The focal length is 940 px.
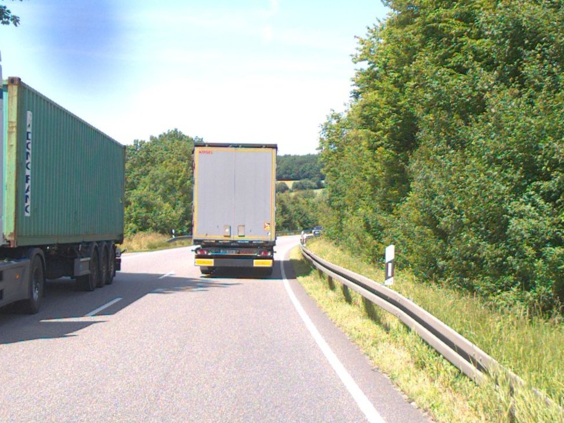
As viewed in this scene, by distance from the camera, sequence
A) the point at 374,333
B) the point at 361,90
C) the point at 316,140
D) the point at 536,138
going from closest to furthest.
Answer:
the point at 374,333, the point at 536,138, the point at 361,90, the point at 316,140

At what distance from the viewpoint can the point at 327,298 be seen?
19.8 metres

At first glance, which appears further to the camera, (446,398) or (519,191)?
(519,191)

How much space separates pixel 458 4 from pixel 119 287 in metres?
10.5

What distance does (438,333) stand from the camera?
10060 millimetres

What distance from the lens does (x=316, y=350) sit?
12.0 metres

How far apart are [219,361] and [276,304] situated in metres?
8.42

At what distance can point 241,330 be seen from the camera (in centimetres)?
1416

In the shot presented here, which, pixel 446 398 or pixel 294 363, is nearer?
pixel 446 398

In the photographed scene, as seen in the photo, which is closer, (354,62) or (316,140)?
(354,62)

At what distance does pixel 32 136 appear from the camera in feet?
52.2

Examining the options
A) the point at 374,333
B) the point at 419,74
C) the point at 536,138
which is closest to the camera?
the point at 374,333

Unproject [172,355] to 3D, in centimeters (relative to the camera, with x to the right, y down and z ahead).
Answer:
(-133, 167, 1133)

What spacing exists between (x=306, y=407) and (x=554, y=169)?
286 inches

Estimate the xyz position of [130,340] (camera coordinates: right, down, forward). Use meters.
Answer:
(-2.06, 1.68, 12.67)

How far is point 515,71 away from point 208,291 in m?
9.25

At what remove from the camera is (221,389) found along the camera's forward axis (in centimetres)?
897

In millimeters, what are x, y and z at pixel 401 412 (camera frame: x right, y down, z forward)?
(1015, 1620, 7962)

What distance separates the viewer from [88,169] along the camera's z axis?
21.0m

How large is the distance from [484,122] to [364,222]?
86.3ft

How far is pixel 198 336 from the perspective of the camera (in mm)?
13313

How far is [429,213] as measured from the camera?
20137mm

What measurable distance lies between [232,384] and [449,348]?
7.22ft
